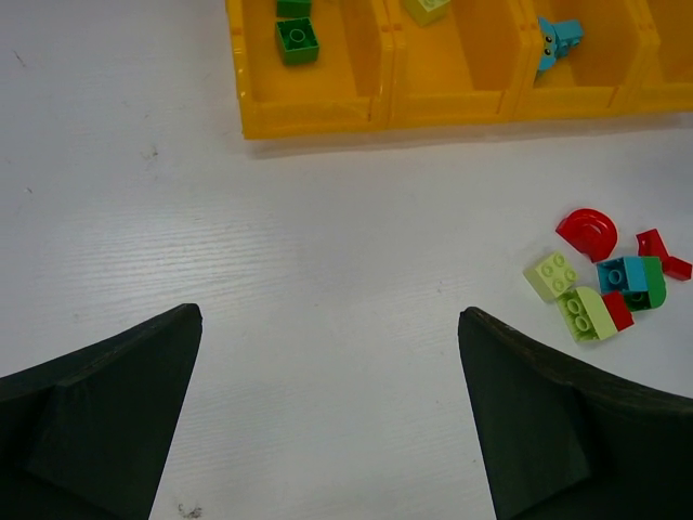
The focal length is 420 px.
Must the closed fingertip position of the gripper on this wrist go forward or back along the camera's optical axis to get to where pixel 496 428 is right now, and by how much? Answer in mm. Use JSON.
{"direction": "back", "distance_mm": 38}

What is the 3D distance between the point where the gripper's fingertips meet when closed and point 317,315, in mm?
192

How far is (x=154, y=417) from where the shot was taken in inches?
4.52

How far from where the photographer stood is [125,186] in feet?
1.098

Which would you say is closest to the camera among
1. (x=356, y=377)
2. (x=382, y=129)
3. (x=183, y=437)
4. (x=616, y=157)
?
(x=183, y=437)

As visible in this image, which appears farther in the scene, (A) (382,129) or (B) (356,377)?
(A) (382,129)

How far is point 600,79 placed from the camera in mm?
411

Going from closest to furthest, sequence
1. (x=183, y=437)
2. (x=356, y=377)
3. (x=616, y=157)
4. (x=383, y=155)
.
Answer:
1. (x=183, y=437)
2. (x=356, y=377)
3. (x=383, y=155)
4. (x=616, y=157)

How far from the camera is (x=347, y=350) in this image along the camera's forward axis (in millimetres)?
337

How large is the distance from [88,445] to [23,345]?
27.3cm

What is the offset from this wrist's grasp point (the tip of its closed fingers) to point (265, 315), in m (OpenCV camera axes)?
(-0.054, 0.021, 0.182)

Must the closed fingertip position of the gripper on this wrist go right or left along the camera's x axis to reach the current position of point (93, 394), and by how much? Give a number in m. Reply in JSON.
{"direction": "left", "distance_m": 0.046}

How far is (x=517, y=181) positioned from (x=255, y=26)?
284 millimetres

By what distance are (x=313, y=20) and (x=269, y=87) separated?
3.48 inches

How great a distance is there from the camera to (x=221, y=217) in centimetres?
34.3

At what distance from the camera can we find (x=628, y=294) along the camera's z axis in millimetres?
375

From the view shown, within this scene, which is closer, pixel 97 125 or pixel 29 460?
pixel 29 460

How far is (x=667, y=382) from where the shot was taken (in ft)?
1.255

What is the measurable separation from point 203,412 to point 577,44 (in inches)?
19.19

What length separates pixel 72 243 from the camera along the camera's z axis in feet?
1.042

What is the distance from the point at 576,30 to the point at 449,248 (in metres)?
0.260

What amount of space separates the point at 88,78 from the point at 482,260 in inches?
14.60

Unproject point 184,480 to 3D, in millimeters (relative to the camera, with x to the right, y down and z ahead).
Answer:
(-111, 151, 295)

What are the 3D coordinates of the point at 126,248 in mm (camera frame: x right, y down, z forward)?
(-166, -14, 324)

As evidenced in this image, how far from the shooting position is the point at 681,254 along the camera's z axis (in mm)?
419

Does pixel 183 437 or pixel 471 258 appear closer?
pixel 183 437

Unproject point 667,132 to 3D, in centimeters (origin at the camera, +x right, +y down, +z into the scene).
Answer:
(35.2, -14.5, 45.2)
